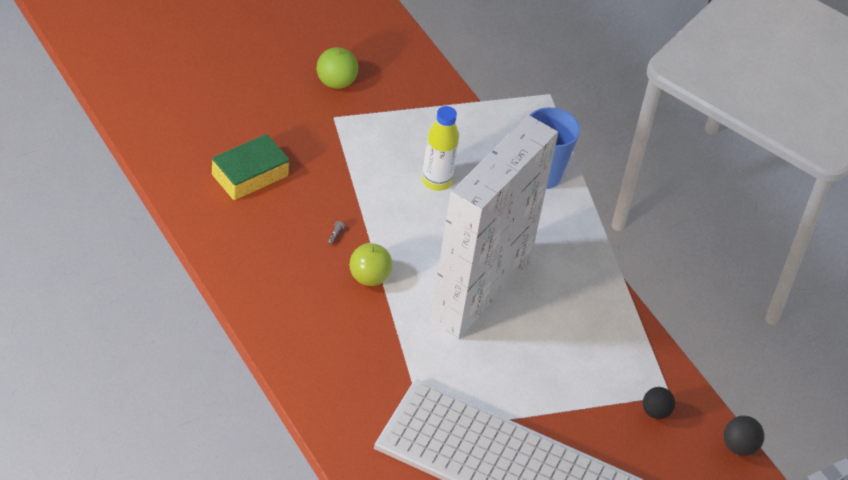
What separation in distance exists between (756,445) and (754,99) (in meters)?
1.17

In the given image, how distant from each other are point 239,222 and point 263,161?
0.10 m

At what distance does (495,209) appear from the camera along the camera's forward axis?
262.2 centimetres

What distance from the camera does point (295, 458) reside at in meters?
3.60

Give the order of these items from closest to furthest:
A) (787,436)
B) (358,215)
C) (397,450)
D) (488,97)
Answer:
1. (397,450)
2. (358,215)
3. (787,436)
4. (488,97)

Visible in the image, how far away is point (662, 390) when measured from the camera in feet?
8.88

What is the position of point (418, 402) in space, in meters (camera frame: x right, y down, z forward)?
(-0.008, 0.227, 2.684)

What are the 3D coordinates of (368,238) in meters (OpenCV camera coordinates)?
(-0.084, -0.002, 2.898)

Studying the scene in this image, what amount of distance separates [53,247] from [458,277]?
1.42 meters

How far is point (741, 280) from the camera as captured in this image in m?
3.99

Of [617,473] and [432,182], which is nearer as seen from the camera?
[617,473]

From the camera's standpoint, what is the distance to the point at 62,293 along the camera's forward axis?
3.80m

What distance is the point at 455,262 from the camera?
2.68 m

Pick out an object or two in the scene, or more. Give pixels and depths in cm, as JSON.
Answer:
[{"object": "bottle", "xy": [441, 150], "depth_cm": 290.5}]

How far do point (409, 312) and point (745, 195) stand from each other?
153.6cm

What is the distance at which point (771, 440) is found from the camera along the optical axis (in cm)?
373.0

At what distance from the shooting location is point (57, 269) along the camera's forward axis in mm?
3836

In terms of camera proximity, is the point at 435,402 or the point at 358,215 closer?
the point at 435,402
